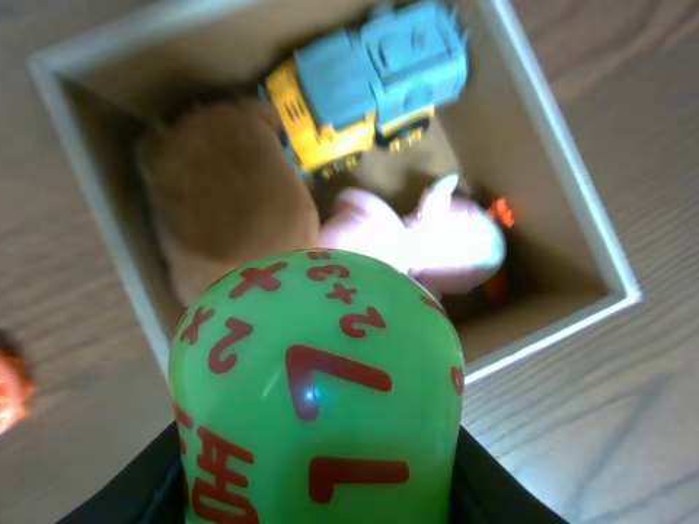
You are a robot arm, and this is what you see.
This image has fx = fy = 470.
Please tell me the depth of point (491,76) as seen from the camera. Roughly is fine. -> 22 cm
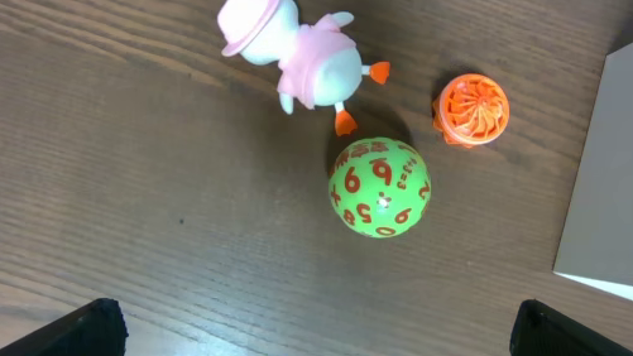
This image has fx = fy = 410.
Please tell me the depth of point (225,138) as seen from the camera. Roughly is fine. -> 30 cm
